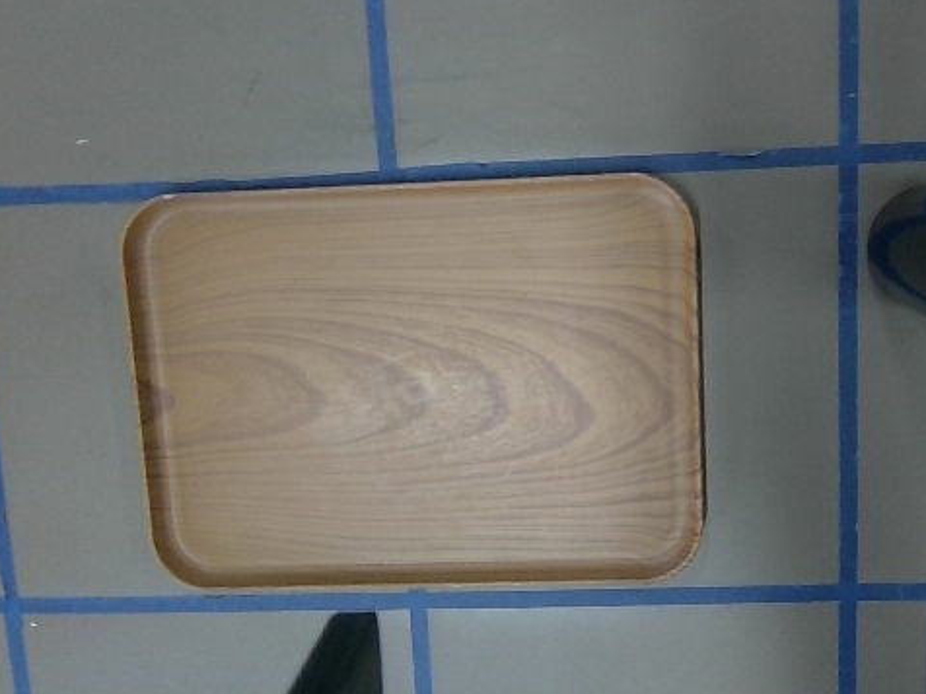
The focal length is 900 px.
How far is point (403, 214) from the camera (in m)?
0.485
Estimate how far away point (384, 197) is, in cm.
48.5
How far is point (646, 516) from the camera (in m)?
0.501
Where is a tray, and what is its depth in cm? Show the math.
Pixel: (407, 383)
Edges: (138, 396), (698, 374)
Size in the image = √((698 - 138)² + (396 - 374)²) = 560 px
Physical size ≈ 31.2 cm
Distance = focal length × physical size / size in the image = 900 × 31.2 / 560 = 50.1 cm
